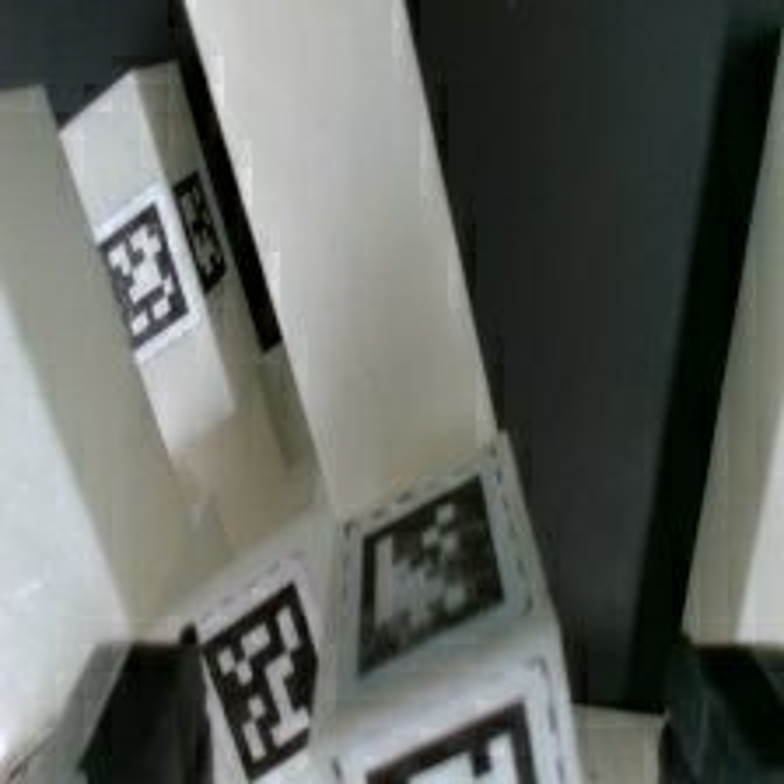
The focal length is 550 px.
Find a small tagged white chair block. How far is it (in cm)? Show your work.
Location: (323, 110)
Opposite edges: (264, 259), (445, 207)
Span in the image = sqrt((445 - 264)^2 + (259 - 207)^2) = 188 px
Actual span: about 3.3 cm
Distance from the camera = focal length * actual span / span in the image = 550 * 3.3 / 188 = 9.7 cm
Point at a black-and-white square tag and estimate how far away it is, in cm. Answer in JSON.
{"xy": [260, 656], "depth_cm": 11.1}
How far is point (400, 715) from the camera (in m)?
0.074
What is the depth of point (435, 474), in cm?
10.5
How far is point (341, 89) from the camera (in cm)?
9.3
